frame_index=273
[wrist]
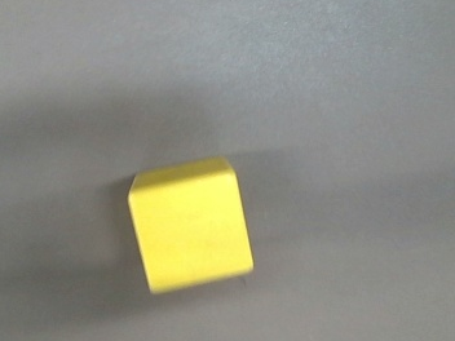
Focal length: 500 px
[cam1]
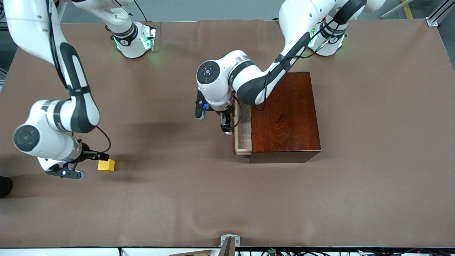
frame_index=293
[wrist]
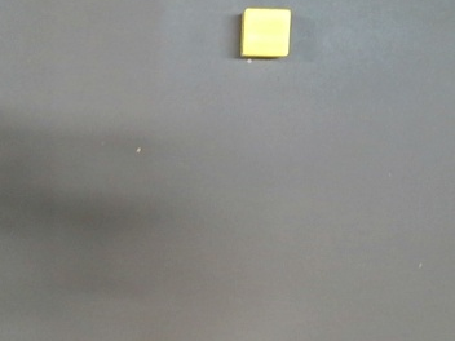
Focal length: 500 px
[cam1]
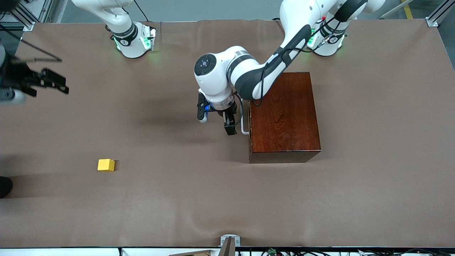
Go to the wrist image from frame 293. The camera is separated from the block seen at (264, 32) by 54.9 centimetres.
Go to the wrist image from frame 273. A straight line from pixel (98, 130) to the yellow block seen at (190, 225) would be 8.0 centimetres long.
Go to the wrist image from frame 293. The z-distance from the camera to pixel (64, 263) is 64.3 centimetres.
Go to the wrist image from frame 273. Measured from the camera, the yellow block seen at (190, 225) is 22.2 centimetres away.
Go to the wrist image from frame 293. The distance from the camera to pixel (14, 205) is 62.6 centimetres.
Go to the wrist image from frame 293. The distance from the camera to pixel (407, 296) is 66.5 centimetres.
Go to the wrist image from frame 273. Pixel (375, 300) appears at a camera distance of 29.6 centimetres.
